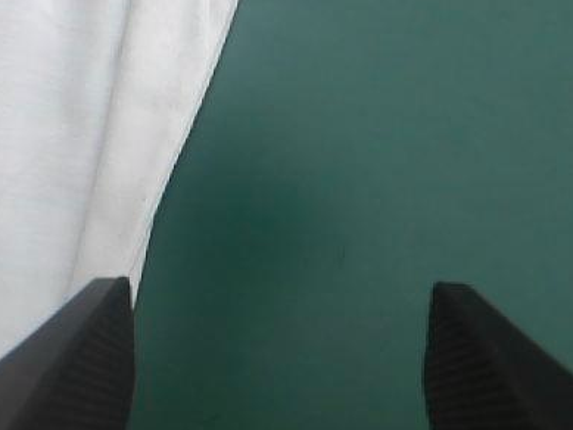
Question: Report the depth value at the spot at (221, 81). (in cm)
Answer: Around 25.1 cm

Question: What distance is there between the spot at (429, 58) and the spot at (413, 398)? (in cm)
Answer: Around 12.1 cm

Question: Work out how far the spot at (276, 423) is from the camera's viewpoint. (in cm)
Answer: Around 26.0 cm

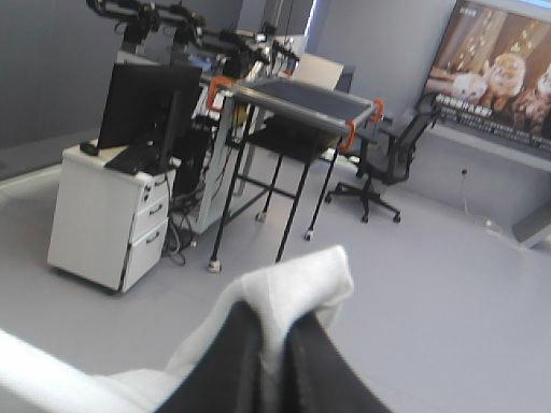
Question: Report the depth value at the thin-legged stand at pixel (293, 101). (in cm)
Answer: Around 307.0 cm

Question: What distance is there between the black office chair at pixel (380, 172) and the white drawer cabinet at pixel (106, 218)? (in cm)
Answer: Around 278.4 cm

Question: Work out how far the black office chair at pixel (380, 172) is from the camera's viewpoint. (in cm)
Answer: Around 464.6 cm

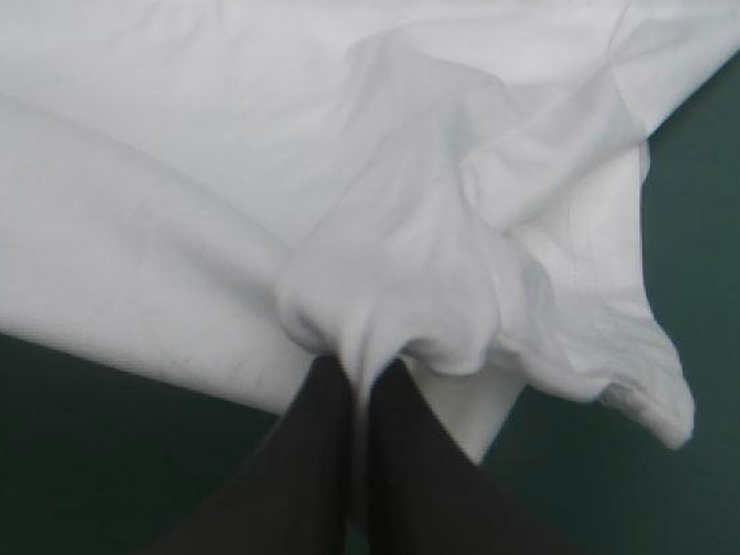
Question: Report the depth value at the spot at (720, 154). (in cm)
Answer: Around 24.9 cm

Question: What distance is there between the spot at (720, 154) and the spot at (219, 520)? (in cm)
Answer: Around 24.1 cm

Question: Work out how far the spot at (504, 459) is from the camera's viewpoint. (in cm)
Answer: Around 26.6 cm

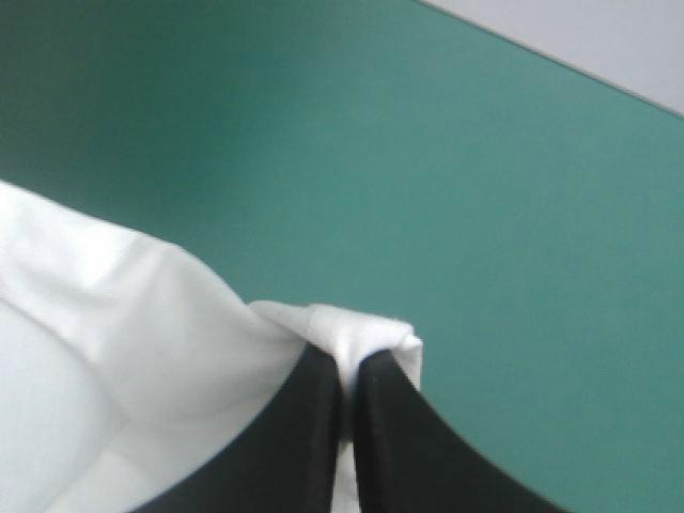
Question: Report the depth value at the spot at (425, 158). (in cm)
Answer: Around 28.1 cm

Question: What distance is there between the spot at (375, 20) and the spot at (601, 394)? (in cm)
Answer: Around 22.9 cm

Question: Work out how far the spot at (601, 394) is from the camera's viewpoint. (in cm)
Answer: Around 24.6 cm

